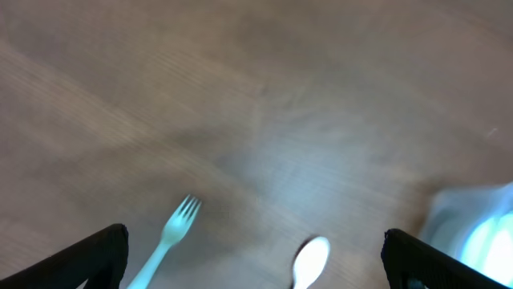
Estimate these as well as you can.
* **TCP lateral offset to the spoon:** right: 0.064 m
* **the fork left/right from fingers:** left: 0.087 m
